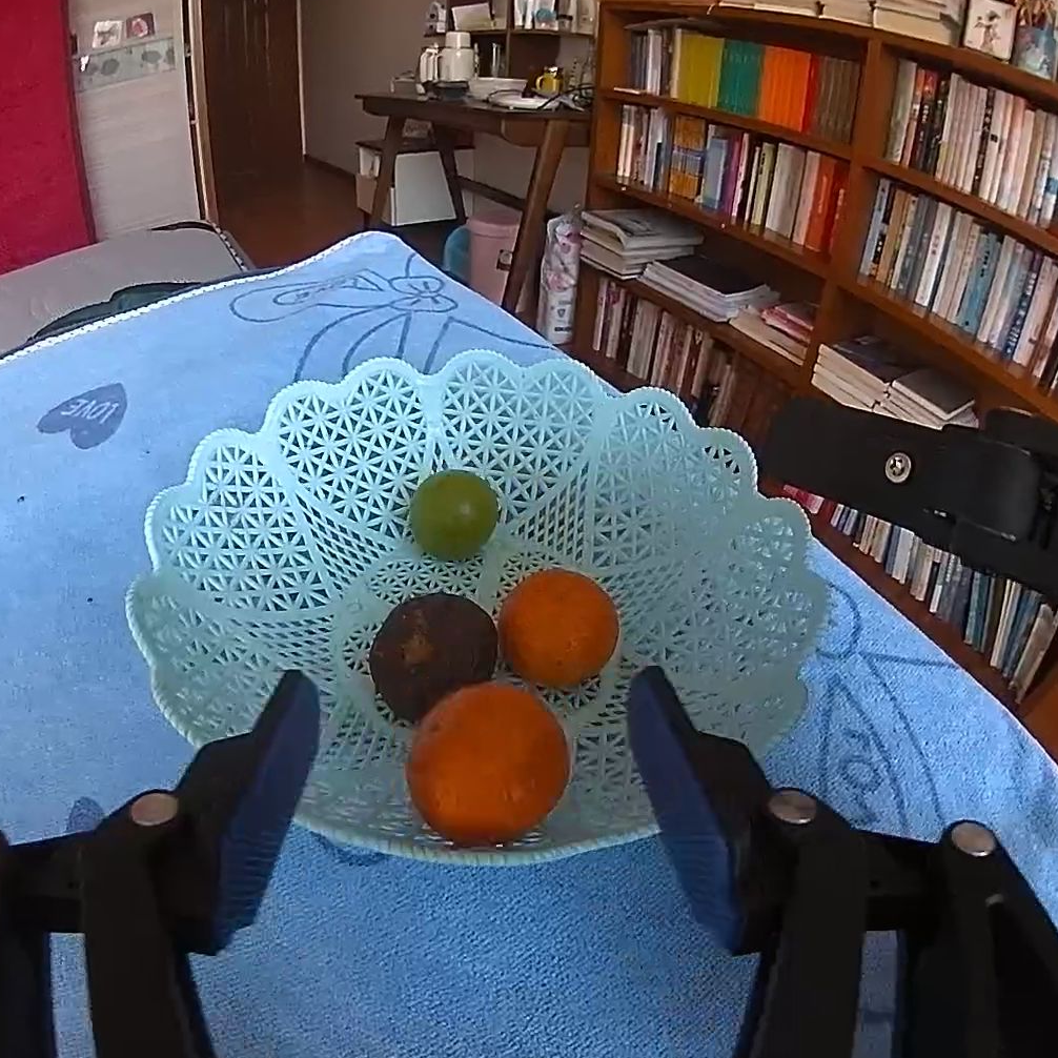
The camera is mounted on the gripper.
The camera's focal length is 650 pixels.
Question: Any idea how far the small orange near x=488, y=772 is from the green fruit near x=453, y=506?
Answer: Looks like 12.7 centimeters.

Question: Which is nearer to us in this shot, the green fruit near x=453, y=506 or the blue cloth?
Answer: the blue cloth

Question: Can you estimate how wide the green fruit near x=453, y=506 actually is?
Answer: Somewhere near 3.4 centimeters.

